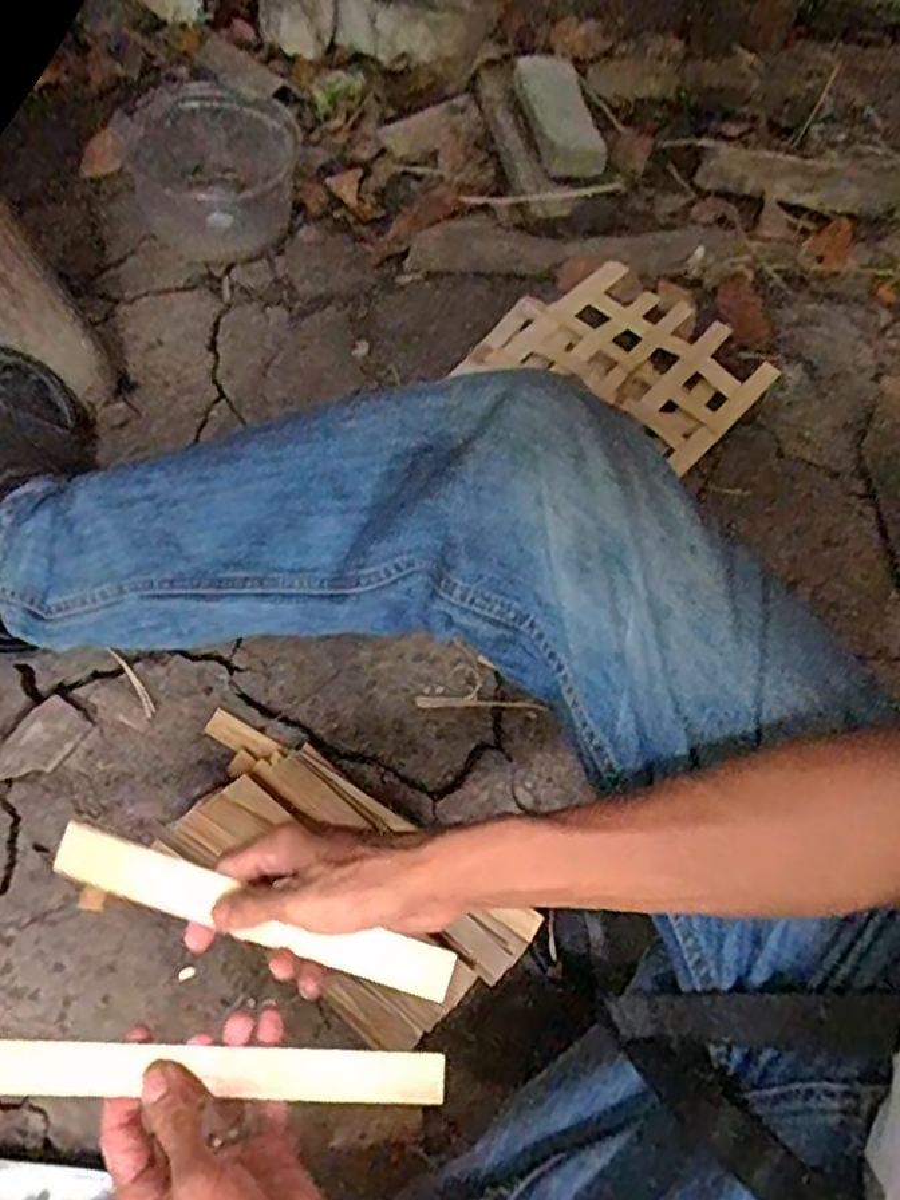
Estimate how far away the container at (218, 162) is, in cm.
90.6
